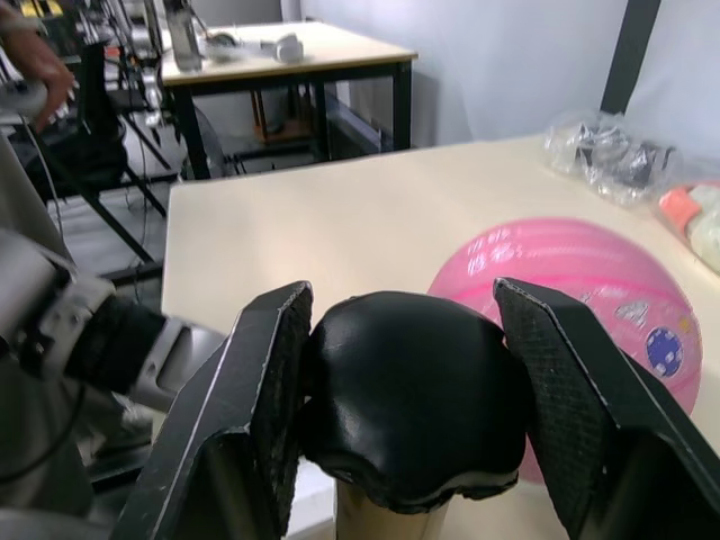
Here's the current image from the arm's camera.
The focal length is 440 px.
How long would a straight line from the surface at (x=635, y=263) to the surface at (x=590, y=267) be? -> 0.027 m
Tell me the distance between the camera and the black handle located at (x=411, y=394). -> 0.072 m
Distance from camera to the surface at (x=590, y=267): does it exceed 0.49 m? Return a boolean. -> false
How far does the camera sit from the surface at (x=99, y=385)? -> 0.271 m
Which is at a greater distance from the camera, the surface at (x=635, y=263) or the surface at (x=690, y=457)? -> the surface at (x=635, y=263)
Of the two, the surface at (x=245, y=187) and the surface at (x=566, y=307), which one is farther back? -> the surface at (x=245, y=187)
